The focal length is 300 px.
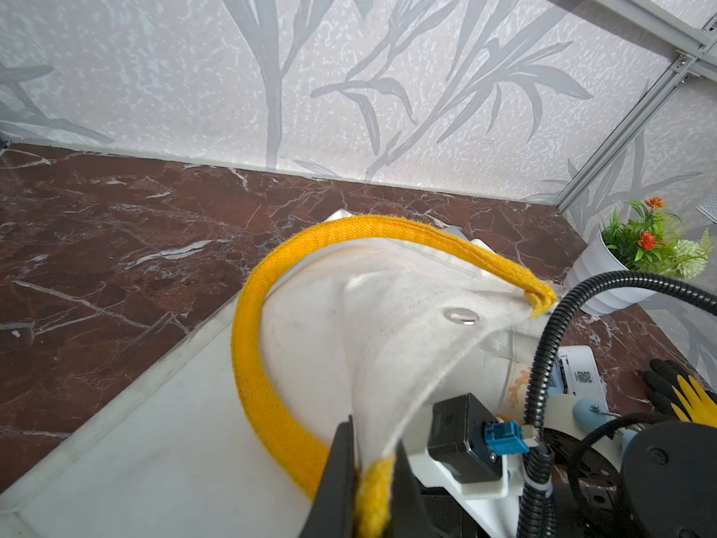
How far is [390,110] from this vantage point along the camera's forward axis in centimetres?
56.7

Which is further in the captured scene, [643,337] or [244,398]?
[643,337]

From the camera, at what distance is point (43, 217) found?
377 mm

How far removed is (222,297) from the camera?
377 millimetres

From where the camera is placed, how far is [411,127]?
1.976ft

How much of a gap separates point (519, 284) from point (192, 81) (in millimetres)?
533

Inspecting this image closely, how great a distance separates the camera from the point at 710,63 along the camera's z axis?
56.9 centimetres

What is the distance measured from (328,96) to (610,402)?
25.53 inches

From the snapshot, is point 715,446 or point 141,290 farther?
point 141,290

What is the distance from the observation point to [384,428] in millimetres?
85

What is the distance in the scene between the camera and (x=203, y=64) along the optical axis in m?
0.452

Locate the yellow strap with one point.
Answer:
(252, 356)

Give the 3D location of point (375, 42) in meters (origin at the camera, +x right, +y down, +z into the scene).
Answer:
(0.028, -0.340, 0.481)

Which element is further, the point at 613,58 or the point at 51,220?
the point at 613,58

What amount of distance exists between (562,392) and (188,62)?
2.212ft

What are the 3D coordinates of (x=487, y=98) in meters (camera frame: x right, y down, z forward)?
(0.260, -0.320, 0.593)

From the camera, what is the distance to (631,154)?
0.711 m

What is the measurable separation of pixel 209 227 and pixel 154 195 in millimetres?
94
